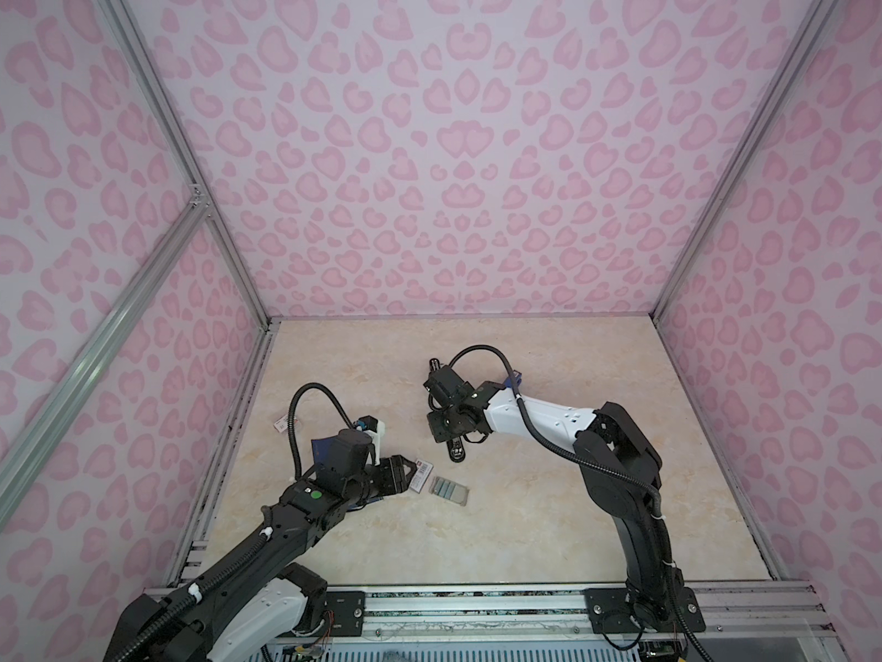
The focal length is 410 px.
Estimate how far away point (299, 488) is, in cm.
60.6
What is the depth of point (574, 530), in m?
0.85
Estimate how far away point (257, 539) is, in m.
0.51
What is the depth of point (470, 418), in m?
0.69
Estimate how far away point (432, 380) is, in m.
0.77
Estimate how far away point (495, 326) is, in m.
1.21
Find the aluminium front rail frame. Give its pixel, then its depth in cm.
(456, 614), 75.8 cm
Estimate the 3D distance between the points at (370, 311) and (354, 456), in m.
0.67
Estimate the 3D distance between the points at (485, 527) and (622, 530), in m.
0.32
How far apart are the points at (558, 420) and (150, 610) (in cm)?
51.6
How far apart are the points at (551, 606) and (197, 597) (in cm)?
60.6
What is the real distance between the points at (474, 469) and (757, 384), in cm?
65.1
